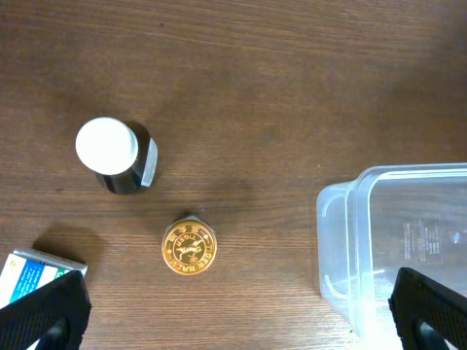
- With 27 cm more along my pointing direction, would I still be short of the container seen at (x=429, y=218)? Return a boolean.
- False
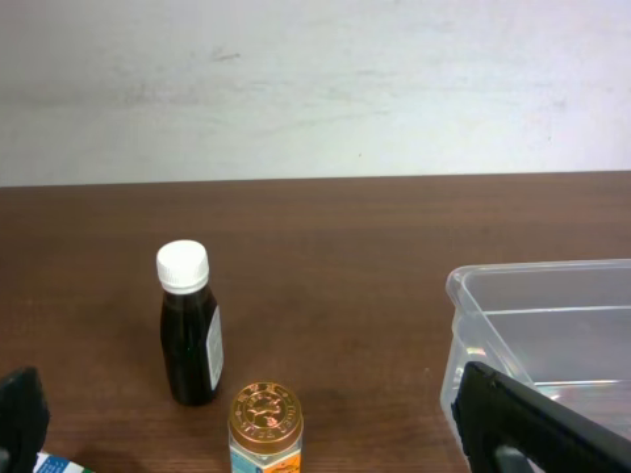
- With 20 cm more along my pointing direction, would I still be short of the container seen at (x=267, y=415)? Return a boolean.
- False
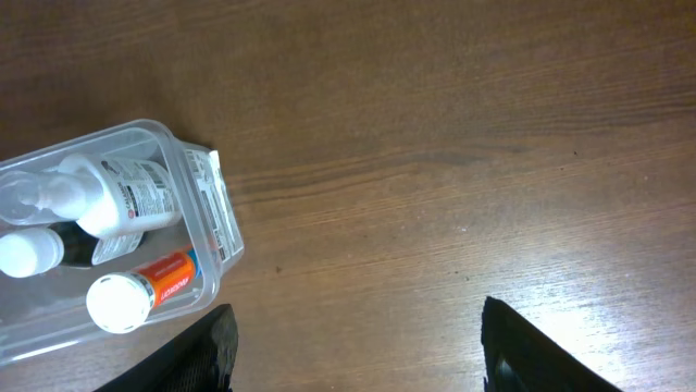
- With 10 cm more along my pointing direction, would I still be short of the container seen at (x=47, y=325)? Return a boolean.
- True
